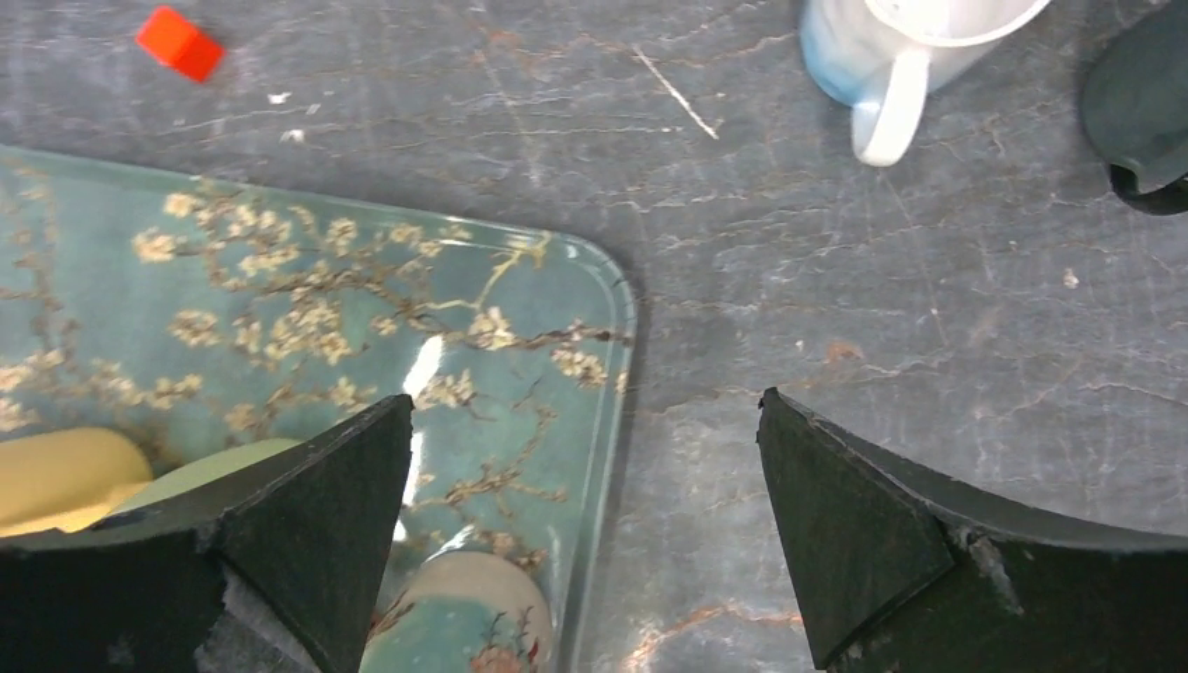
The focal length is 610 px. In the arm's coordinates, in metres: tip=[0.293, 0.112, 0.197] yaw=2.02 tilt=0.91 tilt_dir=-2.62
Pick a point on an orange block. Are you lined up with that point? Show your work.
Orange block: at (171, 38)
Spot straight below the gripper: (617, 376)
Error right in the image ≈ -0.246 m
Error up in the image ≈ 0.186 m
Image right, in the arm's axes = (cos(yaw), sin(yaw)) = (cos(2.02), sin(2.02)) = (-0.434, 0.901)
Image up, in the arm's axes = (-sin(yaw), cos(yaw)) = (-0.901, -0.434)
Move = error right * image right + error up * image up = -0.246 * (-0.434, 0.901) + 0.186 * (-0.901, -0.434) = (-0.061, -0.302) m
Target = tip + move = (0.293, 0.112) + (-0.061, -0.302) = (0.232, -0.190) m
Length of the move = sqrt((-0.061)^2 + (-0.302)^2) = 0.308 m
Lined up (within 0.02 m)? 0.308 >= 0.02, so no
